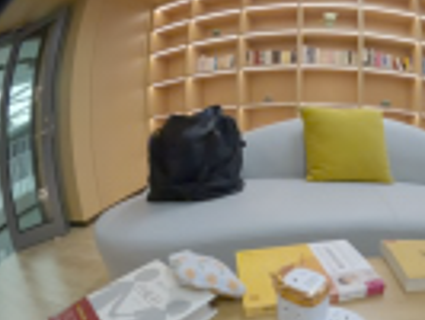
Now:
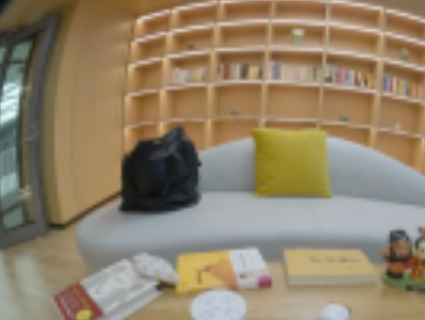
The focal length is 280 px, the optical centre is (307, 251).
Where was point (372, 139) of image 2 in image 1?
[415, 125]
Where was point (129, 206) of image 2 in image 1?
[159, 195]
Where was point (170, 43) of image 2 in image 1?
[194, 30]
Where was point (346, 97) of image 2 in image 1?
[386, 82]
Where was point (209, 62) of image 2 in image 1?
[237, 48]
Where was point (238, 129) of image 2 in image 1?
[273, 117]
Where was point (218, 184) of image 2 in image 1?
[263, 169]
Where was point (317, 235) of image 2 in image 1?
[395, 224]
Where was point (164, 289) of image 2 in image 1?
[221, 306]
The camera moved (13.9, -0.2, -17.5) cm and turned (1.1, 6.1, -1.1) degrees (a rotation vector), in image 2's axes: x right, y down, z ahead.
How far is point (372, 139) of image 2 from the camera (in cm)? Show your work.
Same point in image 1: (415, 125)
Lens distortion: too large to triangulate
Estimated depth ≈ 262.2 cm
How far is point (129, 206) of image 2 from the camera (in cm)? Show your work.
Same point in image 1: (159, 195)
Lens distortion: too large to triangulate
Estimated depth ≈ 101.2 cm
